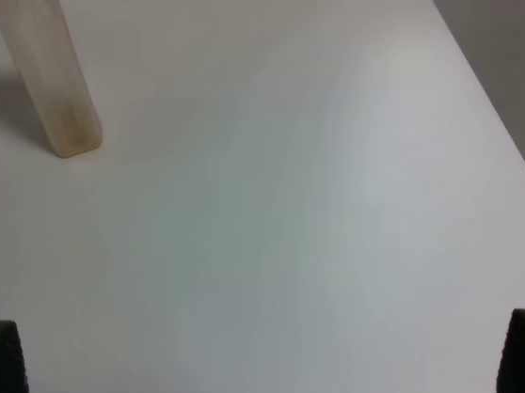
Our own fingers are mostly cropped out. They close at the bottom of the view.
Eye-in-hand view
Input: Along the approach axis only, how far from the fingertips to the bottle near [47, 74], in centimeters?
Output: 30.6 cm
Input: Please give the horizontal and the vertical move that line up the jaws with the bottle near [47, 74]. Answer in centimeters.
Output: left 14.1 cm, up 2.2 cm
